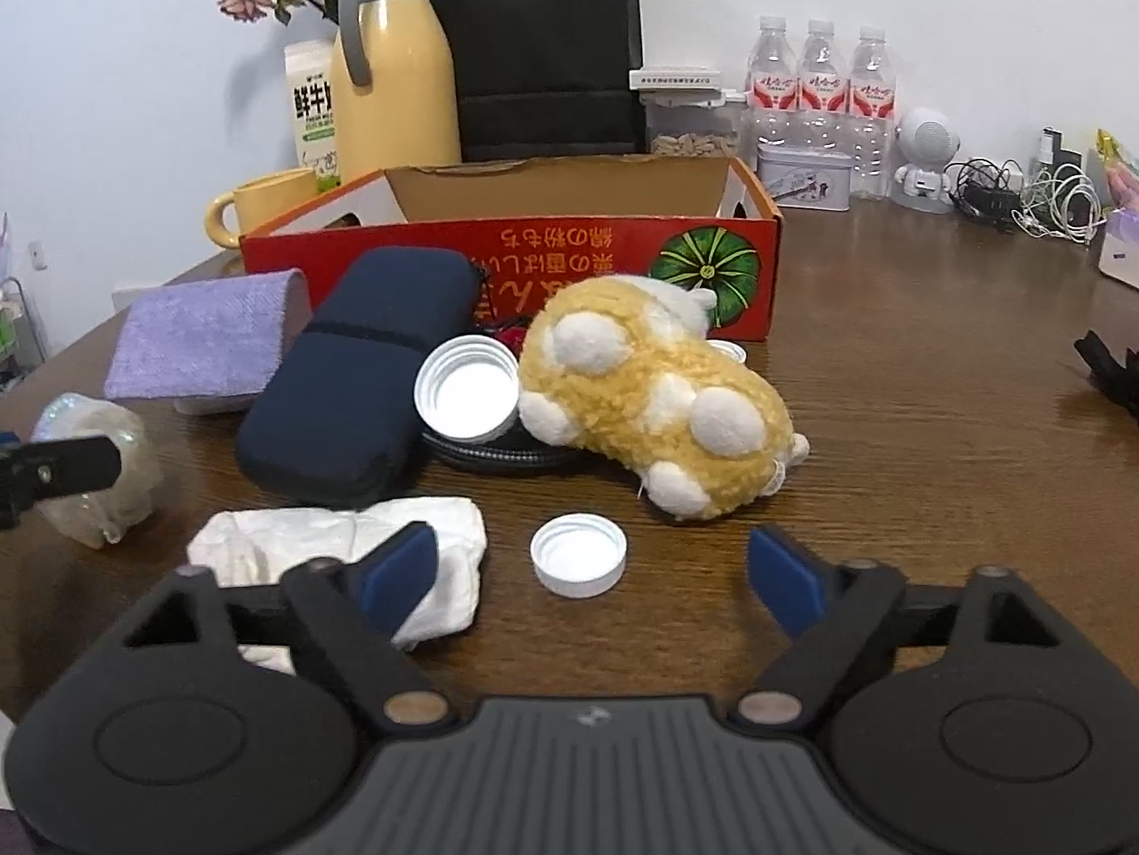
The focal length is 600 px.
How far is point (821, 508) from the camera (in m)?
0.208
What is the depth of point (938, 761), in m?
0.043
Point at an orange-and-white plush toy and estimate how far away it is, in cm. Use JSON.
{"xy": [619, 369], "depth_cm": 19.2}
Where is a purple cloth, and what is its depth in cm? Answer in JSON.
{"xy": [210, 339], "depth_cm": 23.8}
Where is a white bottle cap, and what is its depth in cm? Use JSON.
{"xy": [578, 552], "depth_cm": 18.5}
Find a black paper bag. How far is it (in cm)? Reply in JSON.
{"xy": [538, 18], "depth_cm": 59.5}
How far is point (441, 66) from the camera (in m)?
0.553
